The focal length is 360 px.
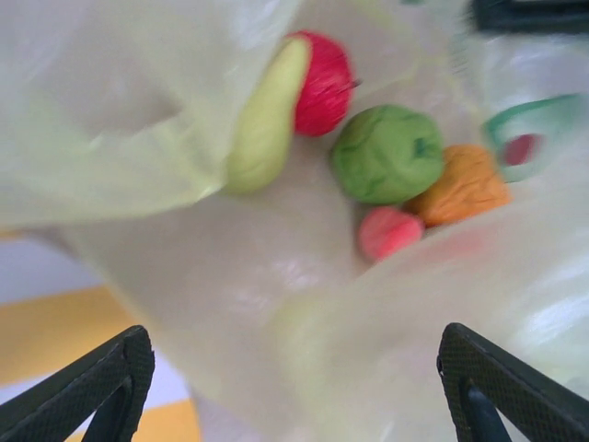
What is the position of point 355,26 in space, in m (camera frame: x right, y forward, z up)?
(0.061, 0.336, 0.181)

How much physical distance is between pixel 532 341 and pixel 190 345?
297 mm

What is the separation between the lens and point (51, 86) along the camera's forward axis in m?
0.20

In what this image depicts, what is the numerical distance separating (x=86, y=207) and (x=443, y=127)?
0.32m

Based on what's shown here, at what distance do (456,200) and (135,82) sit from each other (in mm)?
233

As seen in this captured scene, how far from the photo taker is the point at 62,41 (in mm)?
211

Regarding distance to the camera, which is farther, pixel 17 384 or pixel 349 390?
pixel 349 390

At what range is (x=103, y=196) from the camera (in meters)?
0.20

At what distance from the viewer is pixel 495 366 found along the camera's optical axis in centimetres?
7.2

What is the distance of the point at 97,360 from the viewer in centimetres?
7.6

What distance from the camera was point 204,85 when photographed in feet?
0.81

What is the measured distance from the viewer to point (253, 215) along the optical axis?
234mm

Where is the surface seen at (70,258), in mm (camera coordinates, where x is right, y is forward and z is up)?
(-108, 175, -19)

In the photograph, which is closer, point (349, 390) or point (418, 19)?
point (349, 390)

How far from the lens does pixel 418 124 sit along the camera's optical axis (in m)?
0.24

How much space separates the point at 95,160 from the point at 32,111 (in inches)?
1.60
